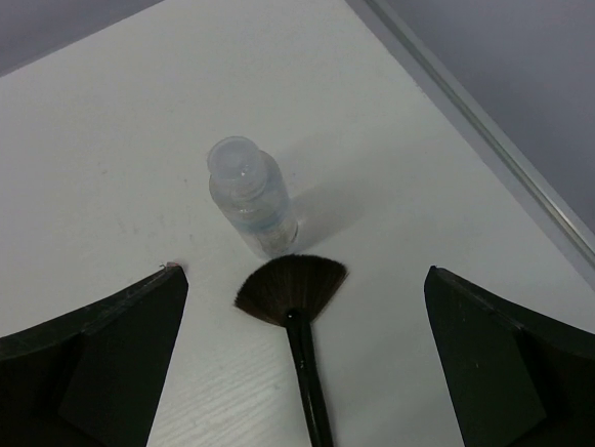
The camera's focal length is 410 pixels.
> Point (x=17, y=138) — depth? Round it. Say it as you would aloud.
Thirty-eight centimetres.
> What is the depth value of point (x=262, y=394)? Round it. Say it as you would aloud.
Twenty-seven centimetres.
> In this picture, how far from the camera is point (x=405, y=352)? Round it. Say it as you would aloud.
Twenty-seven centimetres.
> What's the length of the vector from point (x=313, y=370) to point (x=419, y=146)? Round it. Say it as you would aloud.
Nineteen centimetres.
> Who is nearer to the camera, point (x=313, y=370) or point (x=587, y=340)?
Point (x=587, y=340).
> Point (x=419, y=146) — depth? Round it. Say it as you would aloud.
Thirty-three centimetres.
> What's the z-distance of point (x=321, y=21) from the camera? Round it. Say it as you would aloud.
Thirty-nine centimetres.
